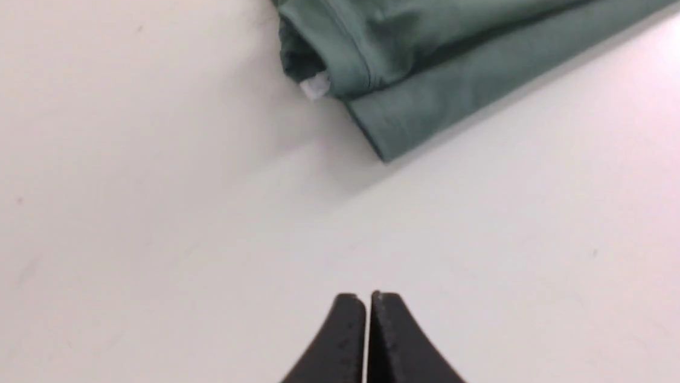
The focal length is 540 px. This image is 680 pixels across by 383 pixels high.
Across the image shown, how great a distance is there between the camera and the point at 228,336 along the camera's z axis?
32.2cm

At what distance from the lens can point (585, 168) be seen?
32.5 centimetres

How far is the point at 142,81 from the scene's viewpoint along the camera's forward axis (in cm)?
37.0

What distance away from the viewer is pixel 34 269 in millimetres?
345

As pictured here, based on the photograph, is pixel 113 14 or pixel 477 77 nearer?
pixel 477 77

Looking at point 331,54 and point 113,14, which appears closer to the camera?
point 331,54

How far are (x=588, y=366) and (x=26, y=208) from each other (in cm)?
35.2

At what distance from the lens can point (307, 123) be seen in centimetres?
34.9

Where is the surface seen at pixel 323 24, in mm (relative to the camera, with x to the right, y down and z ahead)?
(-10, -97, 318)

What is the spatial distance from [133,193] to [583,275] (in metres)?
0.28

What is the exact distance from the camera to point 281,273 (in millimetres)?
327

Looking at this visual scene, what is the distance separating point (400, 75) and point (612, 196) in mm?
144

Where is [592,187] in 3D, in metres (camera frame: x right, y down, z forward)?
(0.150, -0.002, 0.322)

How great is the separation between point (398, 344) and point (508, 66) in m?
0.26

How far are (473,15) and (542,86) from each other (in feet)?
0.23

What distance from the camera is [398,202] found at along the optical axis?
330 millimetres

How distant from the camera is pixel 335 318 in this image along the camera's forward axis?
0.10m

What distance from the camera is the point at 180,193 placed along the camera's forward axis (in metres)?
0.35

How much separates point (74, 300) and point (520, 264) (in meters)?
0.27

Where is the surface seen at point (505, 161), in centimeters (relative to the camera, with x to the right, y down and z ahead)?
(10.1, -1.8, 33.0)
